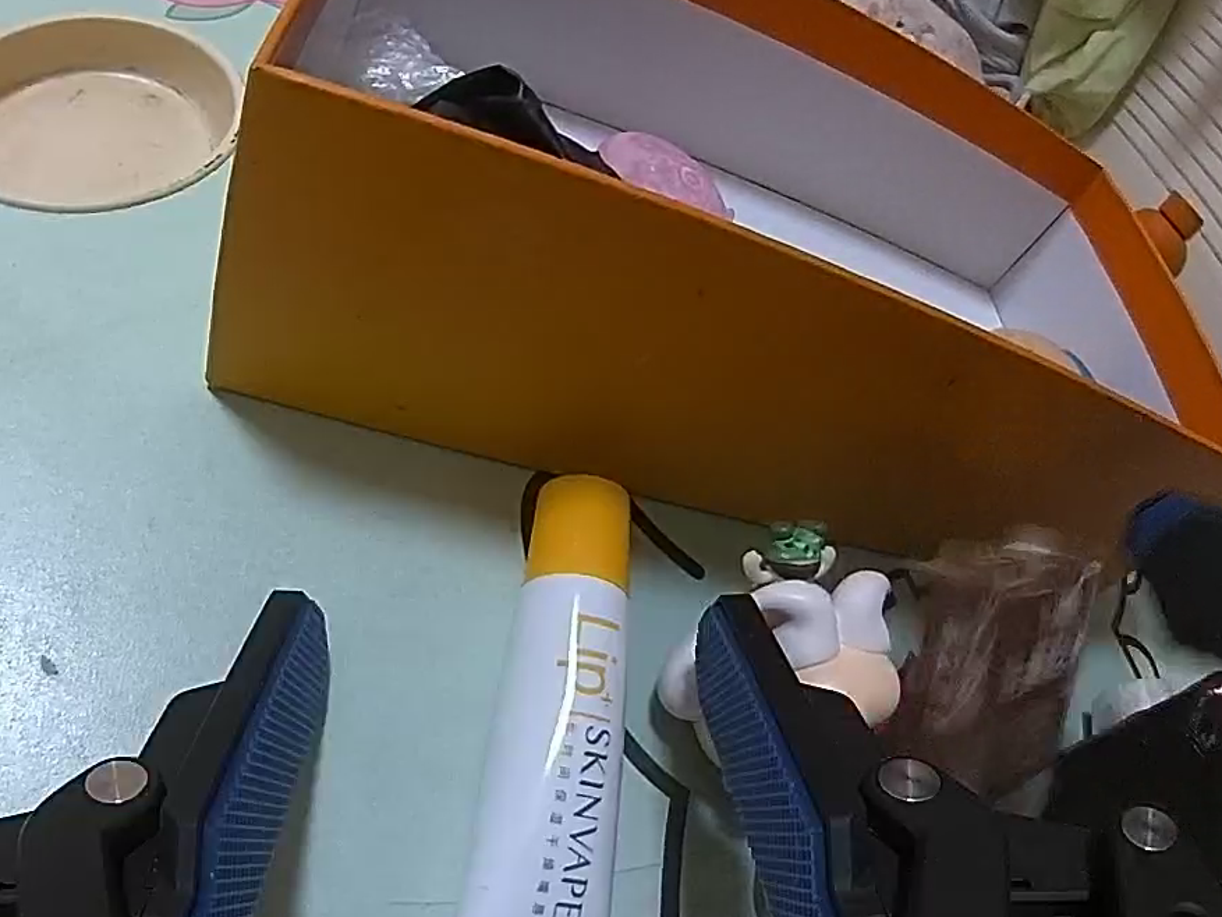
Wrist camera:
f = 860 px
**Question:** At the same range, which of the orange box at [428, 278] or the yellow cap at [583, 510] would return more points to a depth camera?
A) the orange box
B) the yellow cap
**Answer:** A)

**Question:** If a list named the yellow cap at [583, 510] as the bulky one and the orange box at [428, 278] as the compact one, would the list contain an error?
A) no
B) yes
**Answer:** B)

